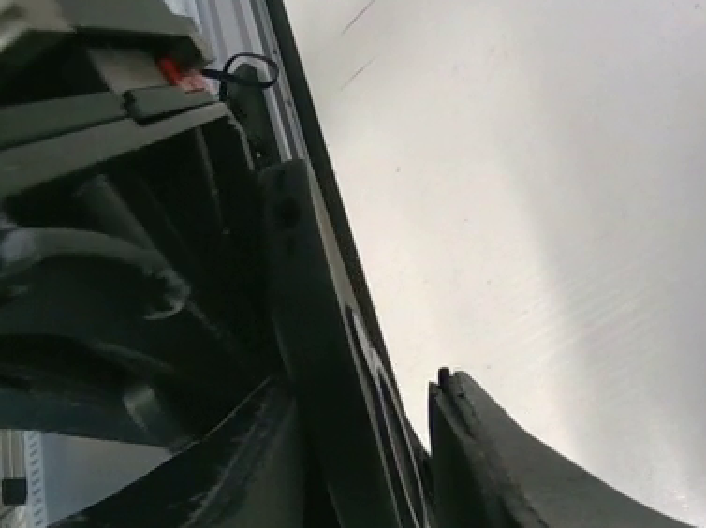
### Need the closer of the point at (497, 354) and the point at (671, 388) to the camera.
The point at (671, 388).

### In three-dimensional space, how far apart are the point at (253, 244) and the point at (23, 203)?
69 millimetres.

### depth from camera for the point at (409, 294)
433 millimetres.

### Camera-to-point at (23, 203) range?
86 millimetres.

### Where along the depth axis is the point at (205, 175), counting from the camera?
144 millimetres.

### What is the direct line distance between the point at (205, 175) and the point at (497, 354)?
266 millimetres.

